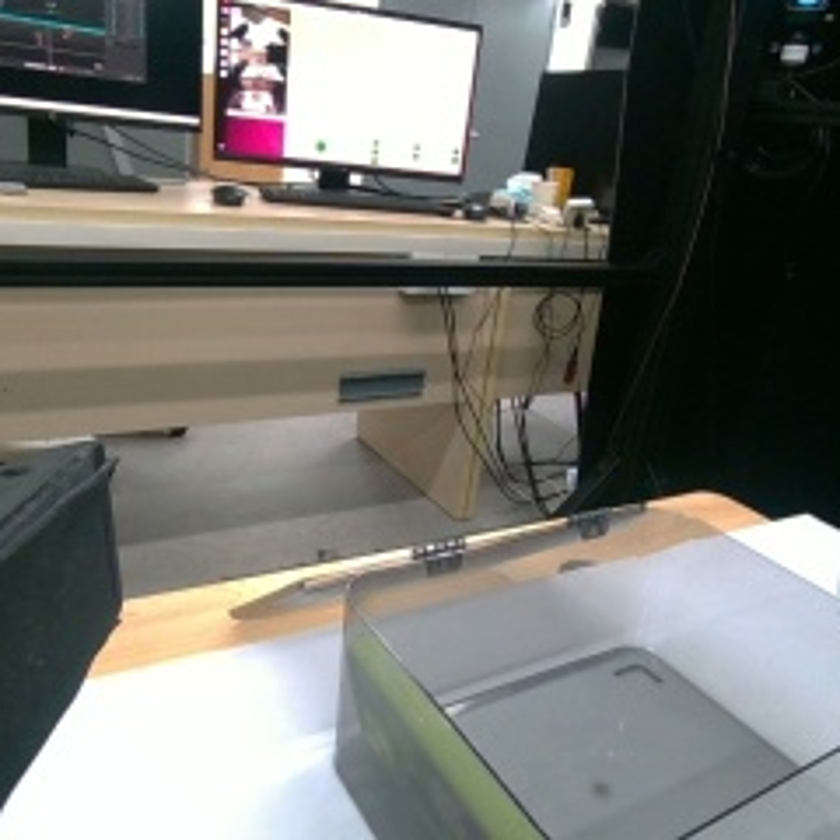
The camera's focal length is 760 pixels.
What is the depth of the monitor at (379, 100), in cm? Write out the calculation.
Real size ≈ 58.4 cm
Opposite edges: (219, 82), (470, 111)
Size in pixels = sqrt((470 - 219)^2 + (111 - 82)^2) = 253 px
Distance = focal length * real size / size in pixels = 760 * 58.4 / 253 = 175.4 cm
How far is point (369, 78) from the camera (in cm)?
172.2
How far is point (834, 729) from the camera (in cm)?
37.6
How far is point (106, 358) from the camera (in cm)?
137.8
